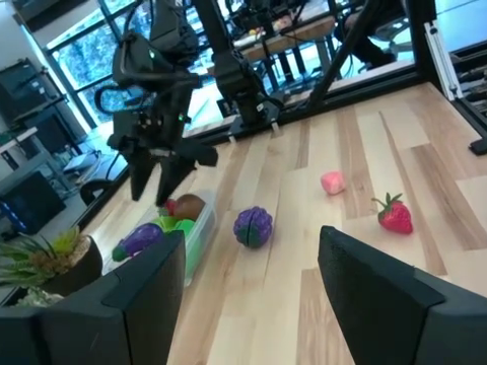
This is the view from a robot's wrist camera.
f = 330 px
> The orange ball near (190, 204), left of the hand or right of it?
Looks like left.
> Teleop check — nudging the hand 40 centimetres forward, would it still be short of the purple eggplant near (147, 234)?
No
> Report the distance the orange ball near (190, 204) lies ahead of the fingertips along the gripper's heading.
344 millimetres or so.
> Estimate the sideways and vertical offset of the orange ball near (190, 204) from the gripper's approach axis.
It's 54 millimetres left and 132 millimetres down.
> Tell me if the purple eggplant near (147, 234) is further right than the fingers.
No
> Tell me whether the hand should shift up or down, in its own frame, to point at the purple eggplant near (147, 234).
Go down.
